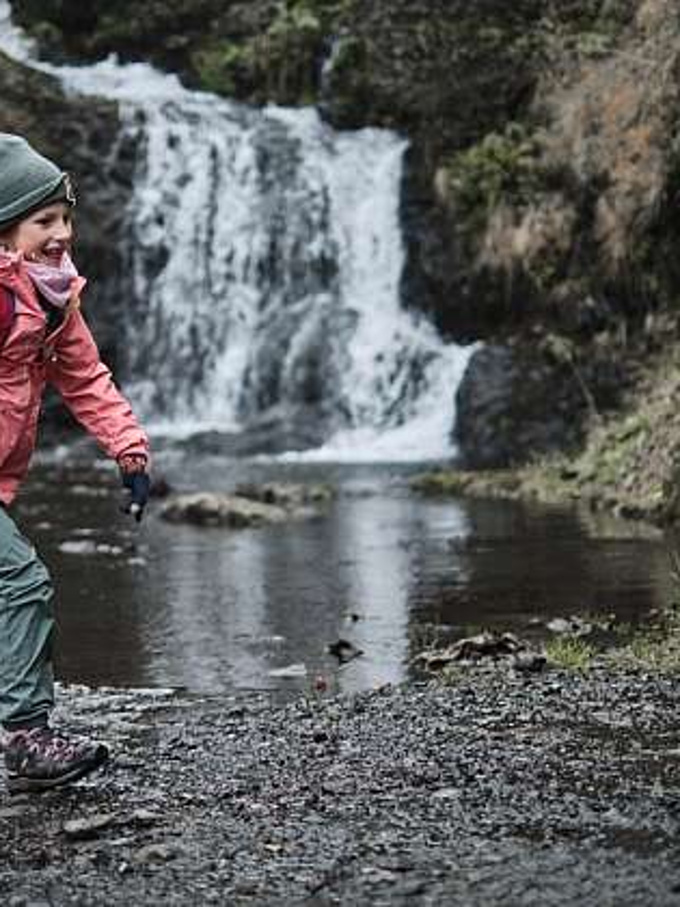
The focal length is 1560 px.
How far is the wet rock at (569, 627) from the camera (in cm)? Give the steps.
Edges: (545, 626), (593, 626)
True size ~ 23.7 cm
Size in pixels = 593 - 545 = 48 px
Depth = focal length * true size / size in pixels = 1560 * 23.7 / 48 = 770.2 cm
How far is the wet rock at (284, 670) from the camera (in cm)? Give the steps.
Edges: (267, 672), (307, 670)
True size ~ 17.5 cm
Size in pixels = sqrt((307 - 267)**2 + (672 - 670)**2) = 40 px
Depth = focal length * true size / size in pixels = 1560 * 17.5 / 40 = 682.5 cm
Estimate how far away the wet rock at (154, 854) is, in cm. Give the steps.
Edges: (136, 855), (178, 855)
True size ~ 10.5 cm
Size in pixels = 178 - 136 = 42 px
Depth = focal length * true size / size in pixels = 1560 * 10.5 / 42 = 390.0 cm
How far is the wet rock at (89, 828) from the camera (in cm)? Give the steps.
Edges: (62, 831), (117, 819)
True size ~ 15.1 cm
Size in pixels = sqrt((117 - 62)**2 + (831 - 819)**2) = 56 px
Depth = focal length * true size / size in pixels = 1560 * 15.1 / 56 = 420.6 cm
